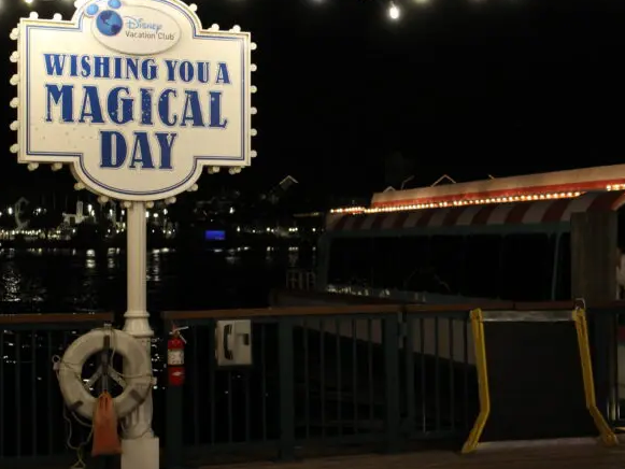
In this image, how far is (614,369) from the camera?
806 centimetres

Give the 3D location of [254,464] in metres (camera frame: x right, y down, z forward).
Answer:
(-0.42, 1.68, 7.51)

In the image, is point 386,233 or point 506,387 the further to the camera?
point 386,233

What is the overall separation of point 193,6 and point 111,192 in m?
1.52

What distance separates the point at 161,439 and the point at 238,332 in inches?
169

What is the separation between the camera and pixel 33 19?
7249 mm

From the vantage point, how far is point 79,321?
23.6 feet

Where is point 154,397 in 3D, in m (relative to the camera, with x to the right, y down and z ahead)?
(-2.12, 2.19, 13.83)

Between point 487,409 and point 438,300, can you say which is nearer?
point 487,409

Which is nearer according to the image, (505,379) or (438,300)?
(505,379)

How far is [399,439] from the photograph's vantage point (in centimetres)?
781

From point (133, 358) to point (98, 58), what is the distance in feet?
7.07

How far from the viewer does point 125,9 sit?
7415 mm

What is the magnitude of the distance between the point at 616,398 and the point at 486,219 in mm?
8327

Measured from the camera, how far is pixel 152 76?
24.7ft

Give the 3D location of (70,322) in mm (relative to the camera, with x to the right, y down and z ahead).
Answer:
(-1688, 612, 7205)

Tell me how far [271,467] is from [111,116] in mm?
2779

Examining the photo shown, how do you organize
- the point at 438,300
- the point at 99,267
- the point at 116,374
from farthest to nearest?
the point at 99,267, the point at 438,300, the point at 116,374

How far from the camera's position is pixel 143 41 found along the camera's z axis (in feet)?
24.5

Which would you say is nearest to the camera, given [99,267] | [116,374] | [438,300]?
[116,374]

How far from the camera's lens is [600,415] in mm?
7860

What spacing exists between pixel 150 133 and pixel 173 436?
219cm

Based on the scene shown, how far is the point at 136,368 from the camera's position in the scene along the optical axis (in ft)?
23.6
